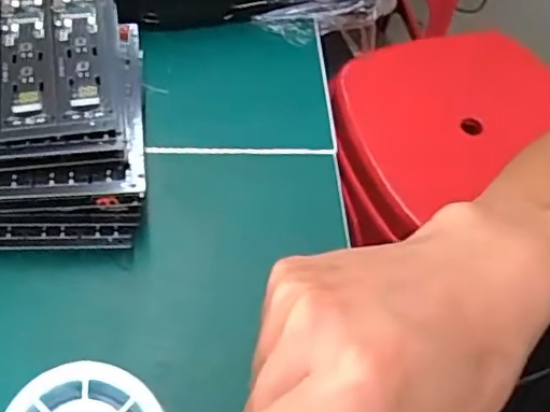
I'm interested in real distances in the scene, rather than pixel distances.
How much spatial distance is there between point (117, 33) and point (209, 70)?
0.245ft

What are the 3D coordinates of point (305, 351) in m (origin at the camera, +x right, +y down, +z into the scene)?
(0.008, 0.046, 0.210)

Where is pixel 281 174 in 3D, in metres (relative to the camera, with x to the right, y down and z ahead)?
(0.002, -0.017, 0.341)

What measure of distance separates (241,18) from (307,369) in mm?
241

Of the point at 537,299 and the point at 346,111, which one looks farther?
the point at 346,111

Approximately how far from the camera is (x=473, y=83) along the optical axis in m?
0.77

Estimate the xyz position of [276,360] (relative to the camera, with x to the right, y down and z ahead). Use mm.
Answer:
(-1, 51, 217)

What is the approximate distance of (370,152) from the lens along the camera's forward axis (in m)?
0.75

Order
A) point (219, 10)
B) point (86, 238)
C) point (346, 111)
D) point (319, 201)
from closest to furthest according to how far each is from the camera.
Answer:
point (86, 238) → point (319, 201) → point (219, 10) → point (346, 111)

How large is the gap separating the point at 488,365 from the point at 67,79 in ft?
0.65

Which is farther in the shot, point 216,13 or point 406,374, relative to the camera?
point 216,13

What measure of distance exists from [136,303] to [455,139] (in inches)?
21.77

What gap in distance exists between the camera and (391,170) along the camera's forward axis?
2.473 feet

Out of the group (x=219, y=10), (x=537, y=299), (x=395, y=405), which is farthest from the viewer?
(x=219, y=10)

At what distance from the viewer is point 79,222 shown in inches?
11.20

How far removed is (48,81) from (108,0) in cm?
6.6

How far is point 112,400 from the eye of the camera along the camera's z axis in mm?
212

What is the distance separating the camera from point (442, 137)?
75.6cm

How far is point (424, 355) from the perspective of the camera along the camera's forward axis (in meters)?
0.21

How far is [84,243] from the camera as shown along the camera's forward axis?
28.6cm

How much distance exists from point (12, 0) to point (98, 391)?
19.2 cm

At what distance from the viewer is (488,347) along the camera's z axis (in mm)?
225

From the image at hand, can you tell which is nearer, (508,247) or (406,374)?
(406,374)
